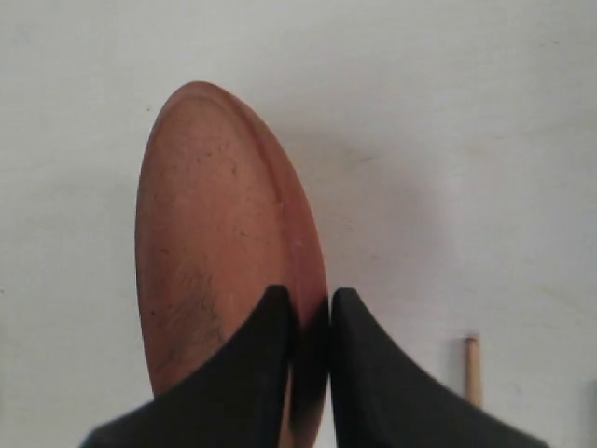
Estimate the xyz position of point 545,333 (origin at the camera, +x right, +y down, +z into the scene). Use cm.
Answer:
(9.1, 4.8, 17.2)

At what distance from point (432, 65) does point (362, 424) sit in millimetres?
152

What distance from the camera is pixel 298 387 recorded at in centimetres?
9.9

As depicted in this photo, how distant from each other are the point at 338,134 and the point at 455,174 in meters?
0.05

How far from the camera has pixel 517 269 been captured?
175 millimetres

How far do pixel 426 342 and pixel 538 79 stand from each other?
0.357 feet

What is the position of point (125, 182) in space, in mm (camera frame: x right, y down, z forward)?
(-85, -11, 227)

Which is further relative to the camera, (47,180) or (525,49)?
(47,180)

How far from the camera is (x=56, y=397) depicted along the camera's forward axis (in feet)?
0.80

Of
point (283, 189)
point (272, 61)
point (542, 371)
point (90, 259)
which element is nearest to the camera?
point (283, 189)

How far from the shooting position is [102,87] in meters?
0.23

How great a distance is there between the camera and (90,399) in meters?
0.24

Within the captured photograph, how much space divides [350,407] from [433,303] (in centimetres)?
11.0

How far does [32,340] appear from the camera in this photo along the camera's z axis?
24.8 cm

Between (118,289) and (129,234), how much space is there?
2.8 cm

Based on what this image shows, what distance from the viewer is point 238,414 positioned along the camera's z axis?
6.1 cm

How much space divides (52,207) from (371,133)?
16.9 centimetres

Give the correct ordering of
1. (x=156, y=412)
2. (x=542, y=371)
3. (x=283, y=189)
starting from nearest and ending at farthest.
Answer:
(x=156, y=412), (x=283, y=189), (x=542, y=371)

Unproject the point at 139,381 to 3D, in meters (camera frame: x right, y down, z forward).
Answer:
(-0.078, 0.086, 0.227)

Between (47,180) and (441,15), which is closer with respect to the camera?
(441,15)

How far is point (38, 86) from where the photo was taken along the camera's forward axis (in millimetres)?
242

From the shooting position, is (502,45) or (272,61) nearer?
(502,45)

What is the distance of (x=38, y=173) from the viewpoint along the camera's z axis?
24.4cm
